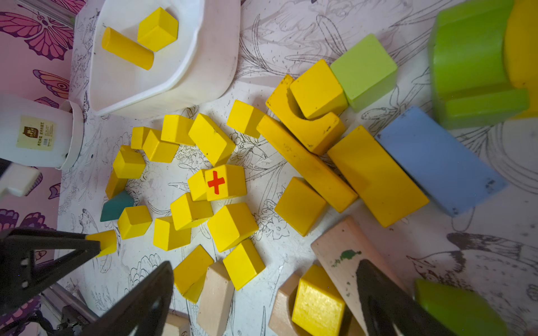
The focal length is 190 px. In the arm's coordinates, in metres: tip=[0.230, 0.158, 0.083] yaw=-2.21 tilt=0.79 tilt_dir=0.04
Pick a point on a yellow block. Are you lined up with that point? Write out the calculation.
Yellow block: at (317, 308)
Spot straight below the gripper: (313, 240)
Gap right in the picture ≈ 0.011 m
Gap up in the picture ≈ -0.034 m
Picture right, in the arm's axes = (cos(yaw), sin(yaw)) = (cos(-2.21), sin(-2.21)) = (-0.597, -0.803)
Picture up, in the arm's axes = (-sin(yaw), cos(yaw)) = (0.803, -0.597)
Move = gap right × picture right + gap up × picture up = 0.011 × (-0.597, -0.803) + (-0.034) × (0.803, -0.597) = (-0.034, 0.011) m
New position = tip + move = (0.230, 0.158) + (-0.034, 0.011) = (0.196, 0.169) m
Distance to move = √((-0.034)² + 0.011²) = 0.036 m
Lined up (within 0.02 m)? 0.036 ≥ 0.02, so no
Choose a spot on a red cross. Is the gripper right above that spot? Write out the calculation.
Red cross: at (213, 182)
Spot straight below the gripper: (313, 240)
Gap right in the picture ≈ -0.086 m
Gap up in the picture ≈ 0.044 m
Picture right, in the arm's axes = (cos(yaw), sin(yaw)) = (cos(-2.21), sin(-2.21)) = (-0.597, -0.803)
Picture up, in the arm's axes = (-sin(yaw), cos(yaw)) = (0.803, -0.597)
Move = gap right × picture right + gap up × picture up = -0.086 × (-0.597, -0.803) + 0.044 × (0.803, -0.597) = (0.087, 0.043) m
New position = tip + move = (0.230, 0.158) + (0.087, 0.043) = (0.317, 0.201) m
Distance to move = √(0.087² + 0.043²) = 0.097 m
Lined up (within 0.02 m)? 0.097 ≥ 0.02, so no
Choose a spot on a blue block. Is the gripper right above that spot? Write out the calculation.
Blue block: at (436, 160)
Spot straight below the gripper: (313, 240)
Gap right in the picture ≈ 0.080 m
Gap up in the picture ≈ 0.055 m
Picture right, in the arm's axes = (cos(yaw), sin(yaw)) = (cos(-2.21), sin(-2.21)) = (-0.597, -0.803)
Picture up, in the arm's axes = (-sin(yaw), cos(yaw)) = (0.803, -0.597)
Move = gap right × picture right + gap up × picture up = 0.080 × (-0.597, -0.803) + 0.055 × (0.803, -0.597) = (-0.004, -0.097) m
New position = tip + move = (0.230, 0.158) + (-0.004, -0.097) = (0.226, 0.061) m
Distance to move = √((-0.004)² + (-0.097)²) = 0.097 m
Lined up (within 0.02 m)? 0.097 ≥ 0.02, so no
